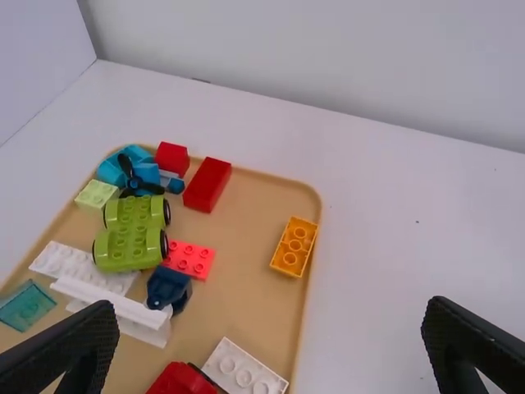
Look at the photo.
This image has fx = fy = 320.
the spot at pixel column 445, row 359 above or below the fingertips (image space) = Below
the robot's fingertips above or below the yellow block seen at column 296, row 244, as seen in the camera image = Below
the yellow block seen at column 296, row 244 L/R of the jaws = Right
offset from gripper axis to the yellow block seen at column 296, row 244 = Right: 2.7 cm / down: 10.9 cm
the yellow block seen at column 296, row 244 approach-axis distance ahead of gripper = 20.1 cm
